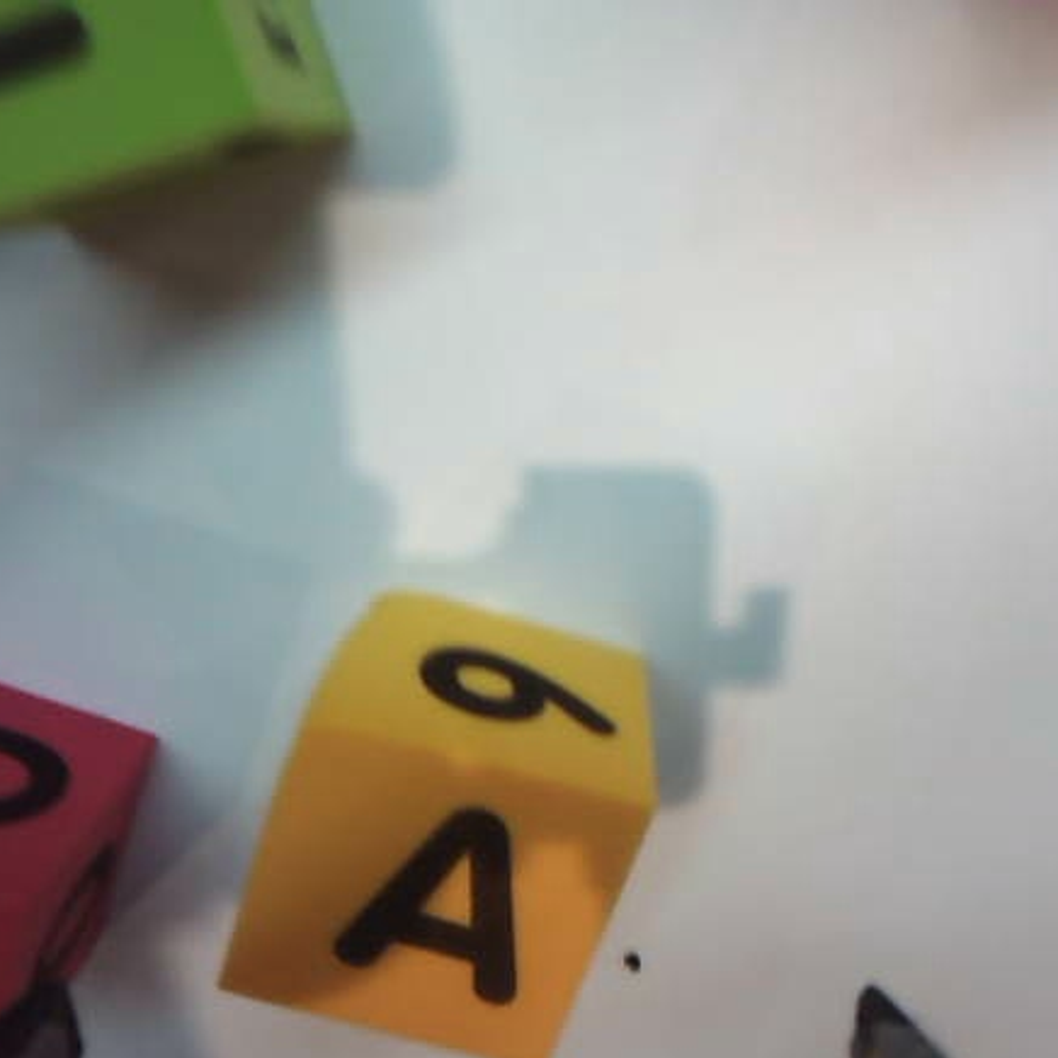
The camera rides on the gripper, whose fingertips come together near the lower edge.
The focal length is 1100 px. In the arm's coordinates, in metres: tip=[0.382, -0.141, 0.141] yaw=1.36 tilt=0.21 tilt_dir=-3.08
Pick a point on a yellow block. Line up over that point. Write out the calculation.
Yellow block: pixel (442, 838)
Going straight down, the gripper lands at: (525, 726)
Error right in the picture ~ -0.010 m
Error up in the picture ~ -0.014 m
Picture right, in the arm's axes = (cos(yaw), sin(yaw)) = (cos(1.36), sin(1.36)) = (0.209, 0.978)
Picture up, in the arm's axes = (-sin(yaw), cos(yaw)) = (-0.978, 0.209)
Move = error right * picture right + error up * picture up = -0.010 * (0.209, 0.978) + (-0.014) * (-0.978, 0.209) = (0.012, -0.013) m
Target = tip + move = (0.382, -0.141) + (0.012, -0.013) = (0.394, -0.154) m
Length of the move = sqrt(0.012**2 + (-0.013)**2) = 0.018 m
Lined up before the move (within 0.02 m)? 0.018 < 0.02, so yes
